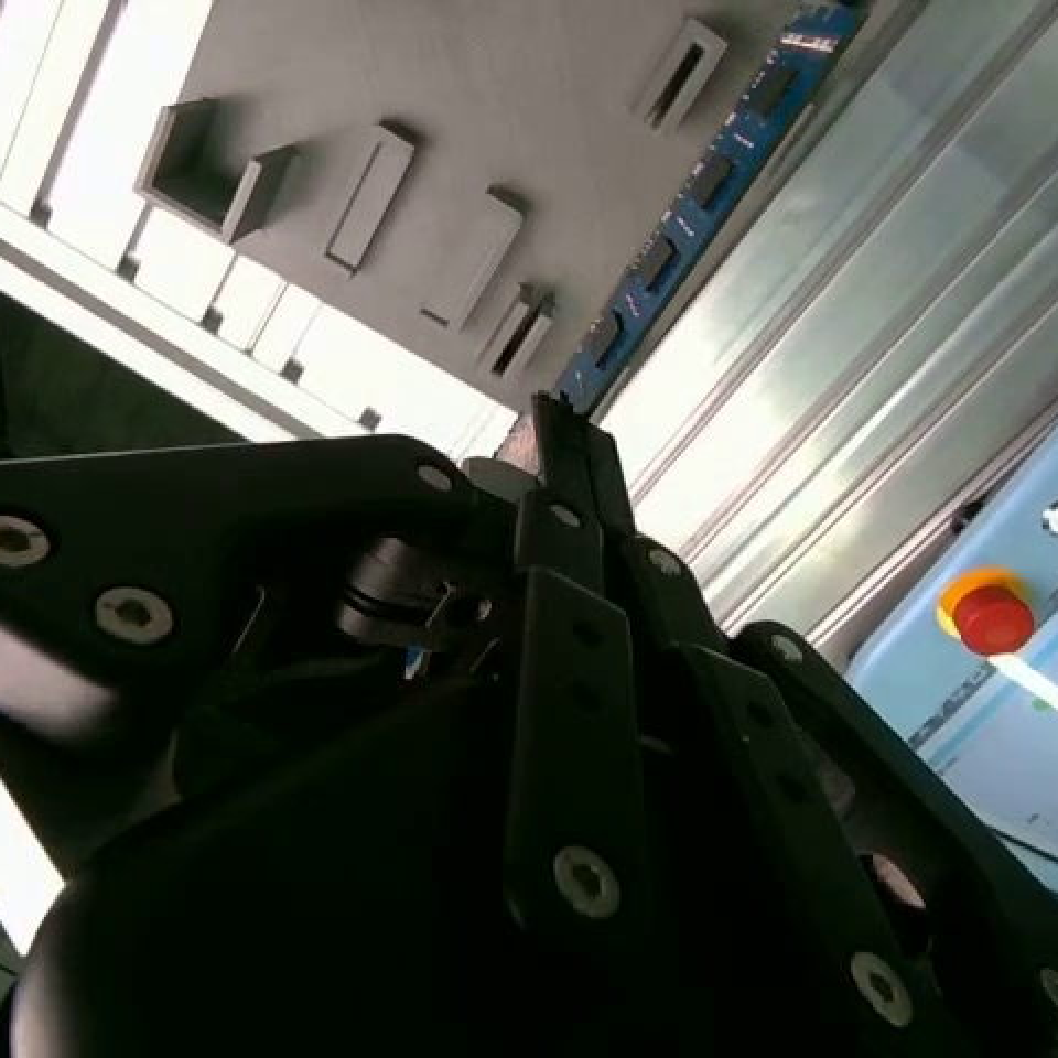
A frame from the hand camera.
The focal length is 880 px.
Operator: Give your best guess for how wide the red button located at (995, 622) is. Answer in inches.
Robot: 1in
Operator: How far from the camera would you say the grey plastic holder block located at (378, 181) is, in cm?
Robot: 33cm
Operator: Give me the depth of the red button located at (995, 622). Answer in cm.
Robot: 36cm
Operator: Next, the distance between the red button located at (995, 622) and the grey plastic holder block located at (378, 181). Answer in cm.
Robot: 30cm
